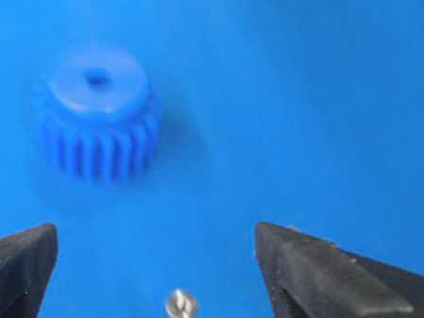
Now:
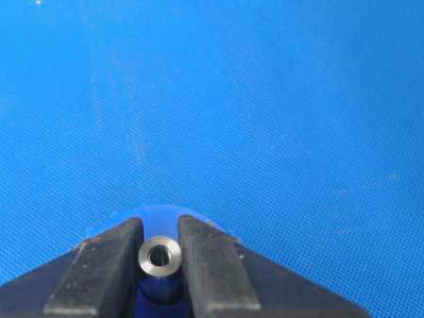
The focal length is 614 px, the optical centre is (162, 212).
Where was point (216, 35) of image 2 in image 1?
[147, 0]
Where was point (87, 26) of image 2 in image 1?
out of view
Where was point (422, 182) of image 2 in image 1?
[270, 79]
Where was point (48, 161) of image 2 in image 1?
[34, 59]
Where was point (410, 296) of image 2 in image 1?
[254, 133]
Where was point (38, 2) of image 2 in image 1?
out of view
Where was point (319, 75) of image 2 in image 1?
[211, 23]
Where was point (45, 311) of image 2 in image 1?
on the gripper
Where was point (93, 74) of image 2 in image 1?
[65, 16]
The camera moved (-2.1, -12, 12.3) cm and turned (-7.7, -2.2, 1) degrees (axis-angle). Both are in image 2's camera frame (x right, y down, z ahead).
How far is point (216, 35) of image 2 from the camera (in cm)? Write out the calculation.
Match in image 1: (147, 0)
Lens distortion: small
With the camera's turn undone = (147, 0) rotated by (7.7, 2.2, -1) degrees = (166, -97)
Parallax in y = -97 − 35 = -132 px
Pixels from centre = -97 − 212 = -309 px
Depth = (focal length × move down − pixels from centre × move ahead) / parallax = (614 × (-12) − (-309) × 12.3) / (-132) = (-7368 − (-3800.7)) / (-132) = -3567.3 / (-132) = 27.0 cm
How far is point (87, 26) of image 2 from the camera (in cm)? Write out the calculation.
Match in image 1: out of view, so can't triangulate
Depth by eye ≈ 26.8 cm
